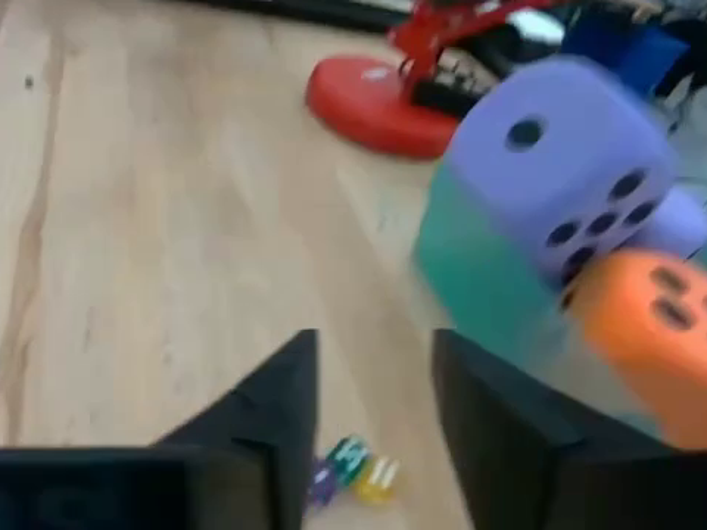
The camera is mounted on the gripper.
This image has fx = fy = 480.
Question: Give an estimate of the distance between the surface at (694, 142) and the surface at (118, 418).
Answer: Straight line: 148.5 inches.

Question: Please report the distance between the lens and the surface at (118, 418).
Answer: Its depth is about 7.1 inches.

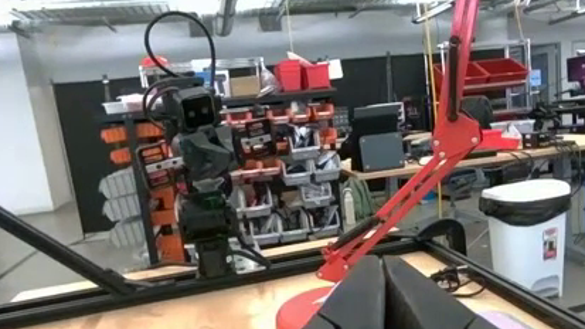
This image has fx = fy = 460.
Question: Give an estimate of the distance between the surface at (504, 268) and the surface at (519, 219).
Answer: Straight line: 10.5 inches.

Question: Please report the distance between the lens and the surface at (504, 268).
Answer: Its depth is about 81.8 inches.

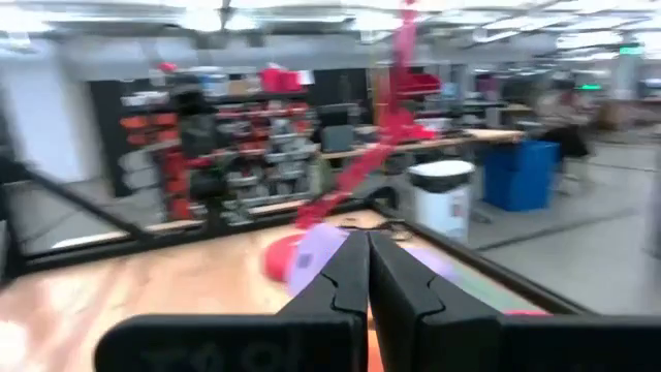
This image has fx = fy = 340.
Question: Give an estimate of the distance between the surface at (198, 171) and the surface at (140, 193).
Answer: Straight line: 81.7 inches.

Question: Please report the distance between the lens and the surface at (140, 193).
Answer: Its depth is about 95.5 inches.

